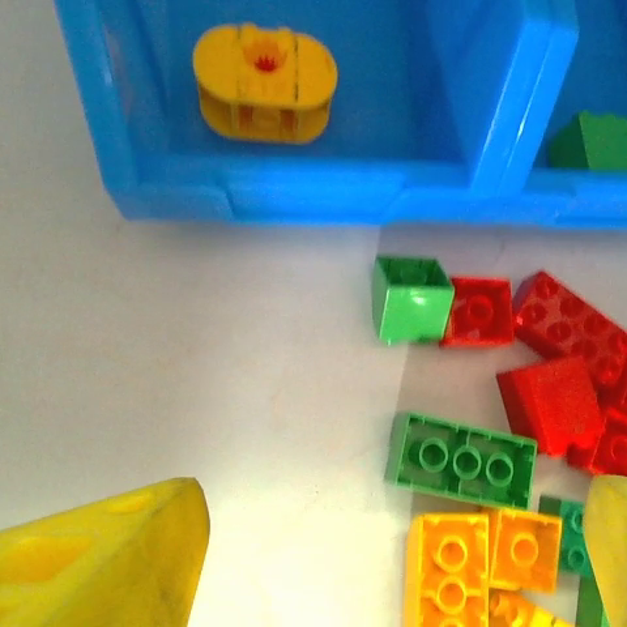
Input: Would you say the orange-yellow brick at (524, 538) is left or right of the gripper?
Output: To center on the orange-yellow brick at (524, 538), the arm must translate right.
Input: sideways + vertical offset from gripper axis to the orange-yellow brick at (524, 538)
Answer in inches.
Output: The alignment correction needed for the orange-yellow brick at (524, 538) in the gripper's frame is 2.3 inches to the right and 4.6 inches down.
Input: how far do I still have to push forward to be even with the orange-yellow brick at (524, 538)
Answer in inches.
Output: Along where the gripper points, the separation between its tips and the orange-yellow brick at (524, 538) is 3.6 inches.
